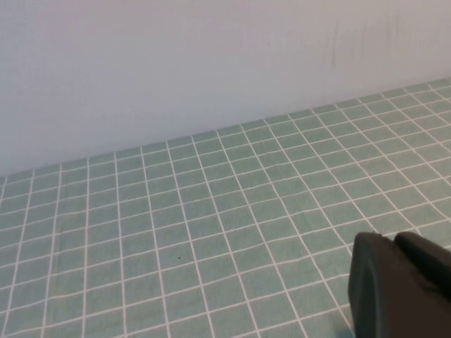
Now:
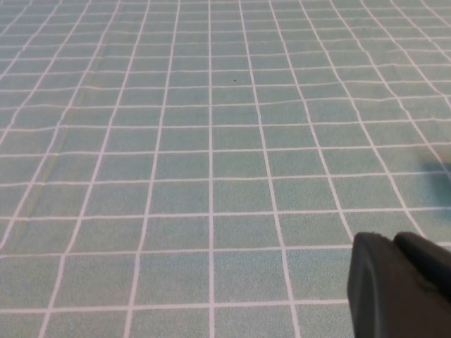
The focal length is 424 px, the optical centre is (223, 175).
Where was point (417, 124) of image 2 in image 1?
[329, 284]
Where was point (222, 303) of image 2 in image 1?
out of view
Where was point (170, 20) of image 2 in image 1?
[111, 186]
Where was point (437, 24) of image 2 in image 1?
[334, 149]
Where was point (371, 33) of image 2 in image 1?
[282, 172]
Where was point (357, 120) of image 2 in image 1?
[283, 290]
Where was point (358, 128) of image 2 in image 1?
[284, 299]
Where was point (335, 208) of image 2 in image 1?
out of view
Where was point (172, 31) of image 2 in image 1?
[115, 202]
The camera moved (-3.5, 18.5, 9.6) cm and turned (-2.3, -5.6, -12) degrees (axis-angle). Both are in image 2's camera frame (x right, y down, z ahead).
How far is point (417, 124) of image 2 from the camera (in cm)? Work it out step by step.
Same point in image 1: (329, 284)
Lens distortion: small
With the camera's turn undone = (329, 284) rotated by (2.3, 5.6, 12) degrees = (349, 293)
Parallax in y = 293 - 124 = 169 px
Pixels from centre = 293 - 175 = 118 px
Depth = (focal length * move down - pixels from centre * move ahead) / parallax = (424 * 18.5 - 118 * 9.6) / 169 = (7844 - 1132.8) / 169 = 6711.2 / 169 = 39.7 cm
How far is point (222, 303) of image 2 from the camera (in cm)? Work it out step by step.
Same point in image 1: out of view, so can't triangulate
Depth by eye: about 25.3 cm
